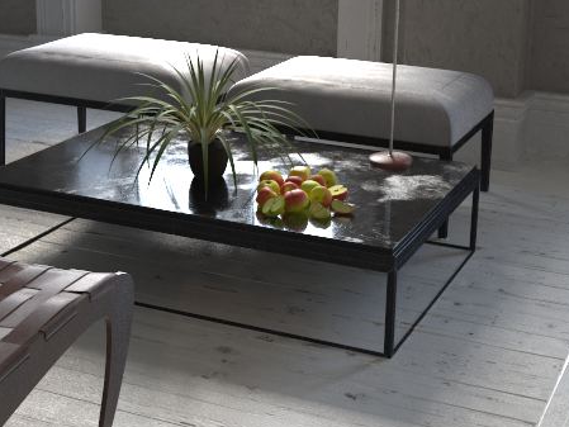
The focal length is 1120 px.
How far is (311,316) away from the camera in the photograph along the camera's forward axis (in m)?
3.12

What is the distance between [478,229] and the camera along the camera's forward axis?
381 cm

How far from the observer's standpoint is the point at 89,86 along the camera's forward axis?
13.5 ft

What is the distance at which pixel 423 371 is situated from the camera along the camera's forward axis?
9.26ft

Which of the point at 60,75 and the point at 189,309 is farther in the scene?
the point at 60,75

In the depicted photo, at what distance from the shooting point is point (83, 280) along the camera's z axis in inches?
93.0

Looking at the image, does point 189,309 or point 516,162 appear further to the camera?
point 516,162

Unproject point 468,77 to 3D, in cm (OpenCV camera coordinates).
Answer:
(66, -48, 398)

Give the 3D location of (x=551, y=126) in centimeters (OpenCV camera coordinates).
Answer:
(109, -36, 455)

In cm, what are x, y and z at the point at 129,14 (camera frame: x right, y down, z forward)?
(-76, -98, 547)

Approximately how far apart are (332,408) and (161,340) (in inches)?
21.9

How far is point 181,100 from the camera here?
3.23m

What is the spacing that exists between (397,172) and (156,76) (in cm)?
106

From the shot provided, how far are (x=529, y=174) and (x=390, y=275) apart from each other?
1.80m

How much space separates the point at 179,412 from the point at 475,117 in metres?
1.74

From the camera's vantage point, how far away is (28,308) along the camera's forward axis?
2263 millimetres

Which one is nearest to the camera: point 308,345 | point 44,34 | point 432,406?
point 432,406

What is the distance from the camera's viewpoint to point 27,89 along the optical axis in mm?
4223

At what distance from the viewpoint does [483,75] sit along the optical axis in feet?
14.5

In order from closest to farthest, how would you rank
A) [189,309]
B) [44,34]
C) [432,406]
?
[432,406] → [189,309] → [44,34]

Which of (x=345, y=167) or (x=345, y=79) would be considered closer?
(x=345, y=167)

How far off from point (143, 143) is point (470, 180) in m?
1.06

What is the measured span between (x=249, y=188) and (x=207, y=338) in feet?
1.61
